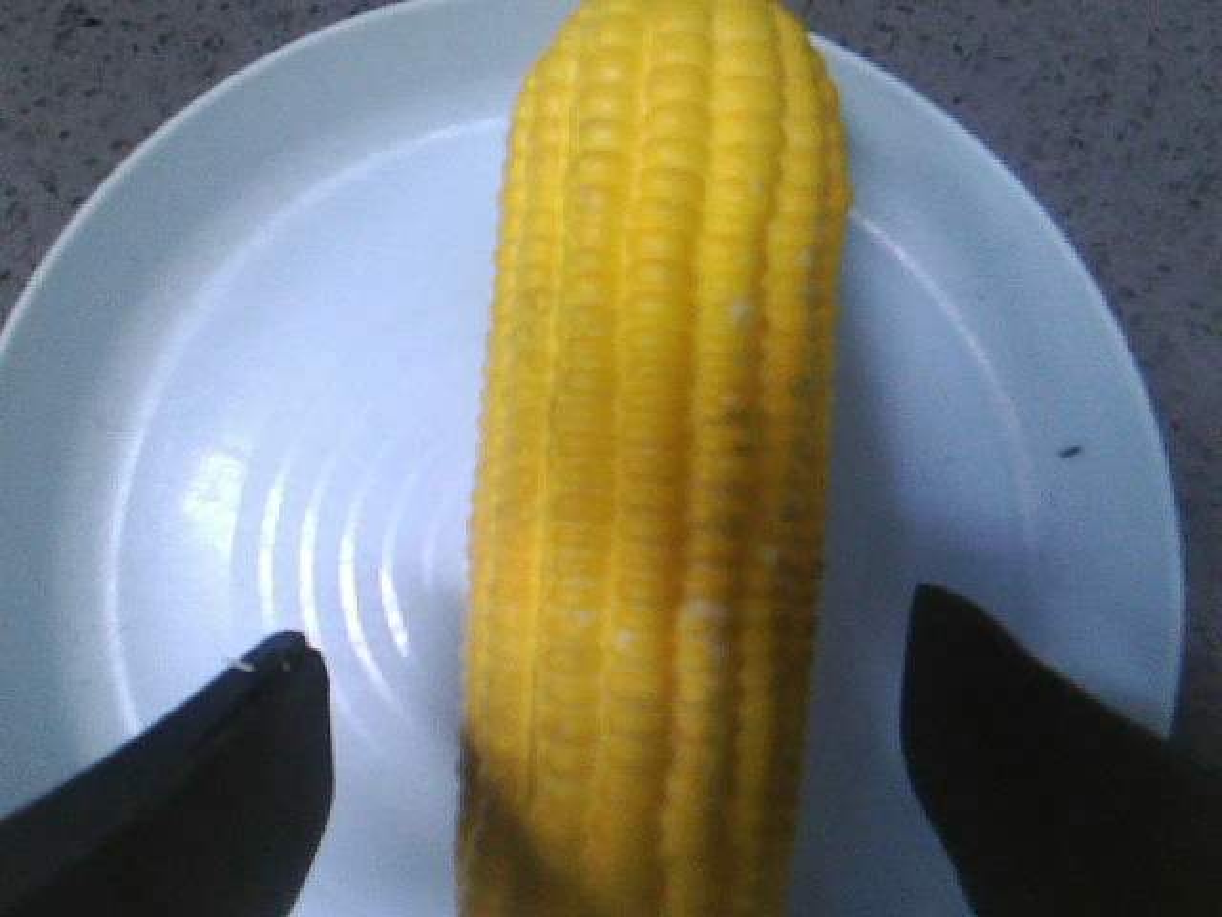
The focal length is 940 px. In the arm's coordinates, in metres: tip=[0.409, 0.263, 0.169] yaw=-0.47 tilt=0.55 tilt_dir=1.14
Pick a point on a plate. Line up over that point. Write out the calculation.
Plate: at (239, 367)
Spot straight below the gripper: (629, 694)
Offset right in the image ≈ -0.065 m
Offset up in the image ≈ 0.053 m
Image right, in the arm's axes = (cos(yaw), sin(yaw)) = (cos(-0.47), sin(-0.47)) = (0.892, -0.453)
Image up, in the arm's axes = (-sin(yaw), cos(yaw)) = (0.453, 0.892)
Move = offset right · image right + offset up · image up = -0.065 · (0.892, -0.453) + 0.053 · (0.453, 0.892) = (-0.034, 0.077) m
Target = tip + move = (0.409, 0.263) + (-0.034, 0.077) = (0.375, 0.340) m
Distance to move = √((-0.034)² + 0.077²) = 0.084 m
Lined up already (within 0.02 m)? 0.084 ≥ 0.02, so no
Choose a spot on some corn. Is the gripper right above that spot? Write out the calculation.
Corn: at (646, 516)
Spot straight below the gripper: (629, 694)
Offset right in the image ≈ 0.003 m
Offset up in the image ≈ 0.021 m
Image right, in the arm's axes = (cos(yaw), sin(yaw)) = (cos(-0.47), sin(-0.47)) = (0.892, -0.453)
Image up, in the arm's axes = (-sin(yaw), cos(yaw)) = (0.453, 0.892)
Move = offset right · image right + offset up · image up = 0.003 · (0.892, -0.453) + 0.021 · (0.453, 0.892) = (0.012, 0.017) m
Target = tip + move = (0.409, 0.263) + (0.012, 0.017) = (0.421, 0.280) m
Distance to move = √(0.012² + 0.017²) = 0.021 m
Lined up (within 0.02 m)? 0.021 ≥ 0.02, so no
